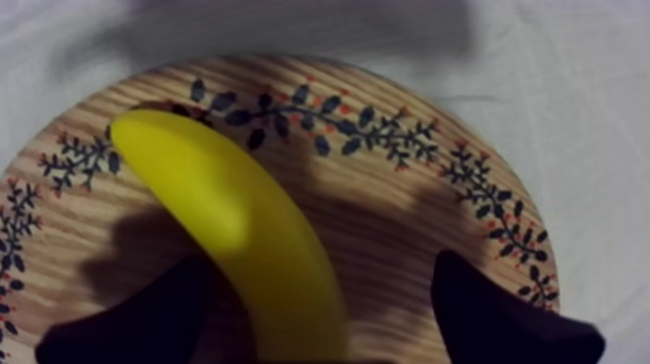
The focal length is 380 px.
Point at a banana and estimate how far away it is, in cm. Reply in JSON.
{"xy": [233, 213], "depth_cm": 9.4}
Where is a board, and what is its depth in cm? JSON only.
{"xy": [387, 222], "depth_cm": 14.0}
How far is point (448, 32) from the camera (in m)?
0.140
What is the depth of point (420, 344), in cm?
15.3
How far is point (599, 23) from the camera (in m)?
0.162
